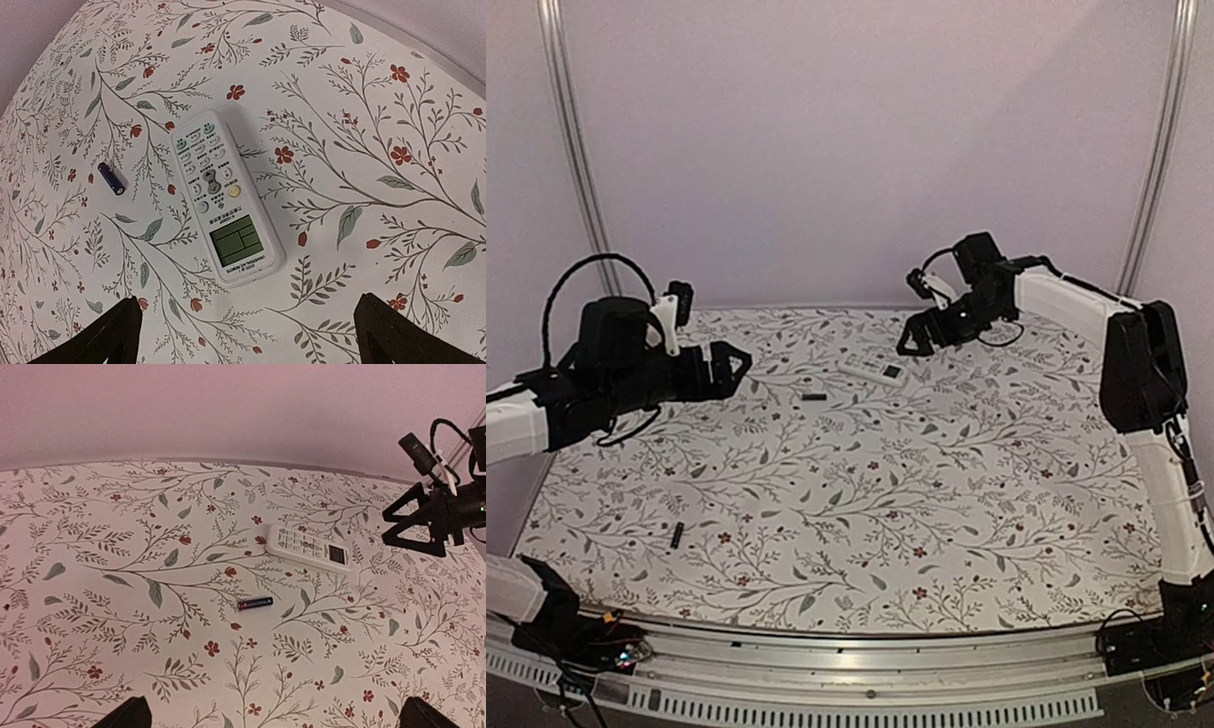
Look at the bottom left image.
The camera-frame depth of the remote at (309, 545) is 16.5 inches.
